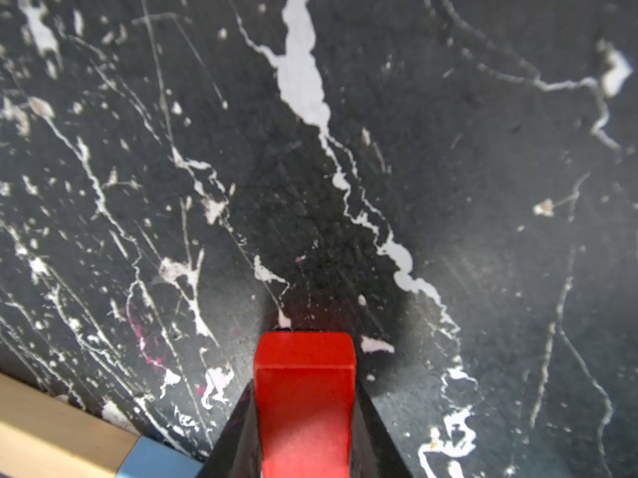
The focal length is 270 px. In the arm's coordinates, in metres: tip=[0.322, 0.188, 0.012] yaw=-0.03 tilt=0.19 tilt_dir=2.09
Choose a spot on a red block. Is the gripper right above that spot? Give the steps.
Red block: at (303, 362)
Where the gripper would land: (311, 395)
Error right in the image ≈ -0.001 m
Error up in the image ≈ 0.025 m
Image right, in the arm's axes = (cos(yaw), sin(yaw)) = (cos(-0.03), sin(-0.03)) = (1.000, -0.030)
Image up, in the arm's axes = (-sin(yaw), cos(yaw)) = (0.030, 1.000)
Move = error right × image right + error up × image up = -0.001 × (1.000, -0.030) + 0.025 × (0.030, 1.000) = (0.000, 0.025) m
Target = tip + move = (0.322, 0.188) + (0.000, 0.025) = (0.322, 0.213) m
Distance to move = √(0.000² + 0.025²) = 0.025 m
Lined up (within 0.02 m)? 0.025 ≥ 0.02, so no
